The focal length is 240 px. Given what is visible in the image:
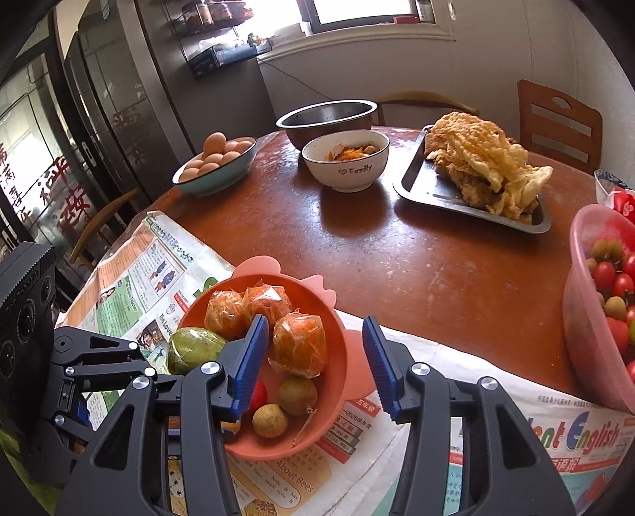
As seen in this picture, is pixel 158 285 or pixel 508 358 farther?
pixel 158 285

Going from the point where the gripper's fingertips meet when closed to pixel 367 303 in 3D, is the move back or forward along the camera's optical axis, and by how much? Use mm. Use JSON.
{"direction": "forward", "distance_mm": 67}

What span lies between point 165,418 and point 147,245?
1.260 feet

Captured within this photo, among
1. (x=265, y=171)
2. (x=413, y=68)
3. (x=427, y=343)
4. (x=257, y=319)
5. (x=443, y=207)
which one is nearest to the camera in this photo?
(x=257, y=319)

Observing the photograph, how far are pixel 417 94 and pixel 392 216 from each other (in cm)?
89.8

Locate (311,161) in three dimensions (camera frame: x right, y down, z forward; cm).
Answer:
(-0.4, -11.9, 27.1)

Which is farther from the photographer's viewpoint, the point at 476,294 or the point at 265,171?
the point at 265,171

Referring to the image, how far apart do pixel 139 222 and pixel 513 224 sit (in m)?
0.642

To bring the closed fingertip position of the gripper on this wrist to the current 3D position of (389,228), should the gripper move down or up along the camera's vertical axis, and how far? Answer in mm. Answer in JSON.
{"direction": "up", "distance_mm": 73}

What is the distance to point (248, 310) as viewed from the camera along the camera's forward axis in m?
0.171

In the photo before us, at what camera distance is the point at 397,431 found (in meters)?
0.122

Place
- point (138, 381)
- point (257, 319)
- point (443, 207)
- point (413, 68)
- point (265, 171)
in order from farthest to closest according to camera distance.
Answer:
point (413, 68) → point (265, 171) → point (443, 207) → point (257, 319) → point (138, 381)

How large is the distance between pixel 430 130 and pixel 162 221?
0.493 m

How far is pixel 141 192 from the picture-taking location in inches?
38.24

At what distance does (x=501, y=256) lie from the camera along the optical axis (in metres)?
0.189

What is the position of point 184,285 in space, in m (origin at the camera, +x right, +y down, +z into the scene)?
(-0.151, 0.027, 0.254)

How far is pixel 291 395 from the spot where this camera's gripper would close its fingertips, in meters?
0.048

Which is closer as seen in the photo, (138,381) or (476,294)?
(138,381)

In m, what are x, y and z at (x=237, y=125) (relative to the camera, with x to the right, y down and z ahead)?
(-0.333, -0.589, 0.896)

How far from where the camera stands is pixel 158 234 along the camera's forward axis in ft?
1.172

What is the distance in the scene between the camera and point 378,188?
0.302 m

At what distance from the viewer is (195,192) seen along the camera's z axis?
391 millimetres

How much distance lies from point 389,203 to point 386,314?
14.9cm

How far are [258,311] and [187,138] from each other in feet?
2.748

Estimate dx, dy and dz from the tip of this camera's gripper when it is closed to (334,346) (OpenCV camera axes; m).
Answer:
(0.012, 0.020, 0.028)

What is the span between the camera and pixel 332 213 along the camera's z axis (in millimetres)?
287

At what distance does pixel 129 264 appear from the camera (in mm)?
332
